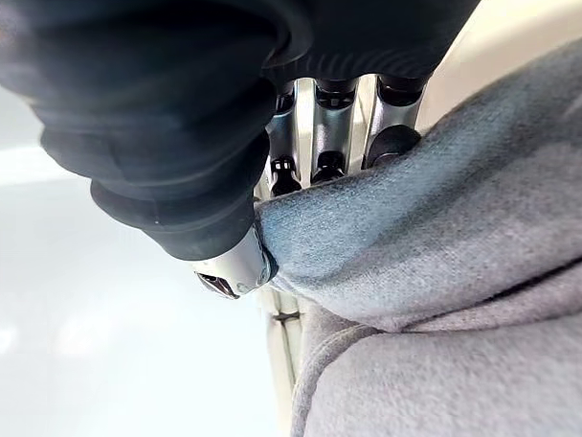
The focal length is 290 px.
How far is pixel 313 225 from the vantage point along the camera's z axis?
89 millimetres

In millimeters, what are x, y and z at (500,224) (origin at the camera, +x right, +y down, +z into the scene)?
(54, 2, 75)

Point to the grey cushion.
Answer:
[446, 301]

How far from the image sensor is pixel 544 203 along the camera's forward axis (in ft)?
0.233

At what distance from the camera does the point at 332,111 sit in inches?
5.09

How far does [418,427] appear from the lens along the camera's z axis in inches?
2.79

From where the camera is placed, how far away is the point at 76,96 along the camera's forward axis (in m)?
0.042

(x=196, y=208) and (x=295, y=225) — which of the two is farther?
(x=295, y=225)

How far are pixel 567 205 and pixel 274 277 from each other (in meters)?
0.085

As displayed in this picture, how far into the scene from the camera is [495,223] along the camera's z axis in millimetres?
76

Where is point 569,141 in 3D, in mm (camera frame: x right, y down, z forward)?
(68, -19, 71)

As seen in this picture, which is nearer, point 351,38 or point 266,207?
point 351,38

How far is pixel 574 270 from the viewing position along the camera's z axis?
68mm

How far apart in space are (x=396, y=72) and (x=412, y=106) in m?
0.046

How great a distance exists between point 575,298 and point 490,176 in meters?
0.034

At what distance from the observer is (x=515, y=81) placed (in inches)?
3.09

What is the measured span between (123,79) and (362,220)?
63 millimetres

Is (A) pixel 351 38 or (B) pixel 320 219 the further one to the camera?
(B) pixel 320 219
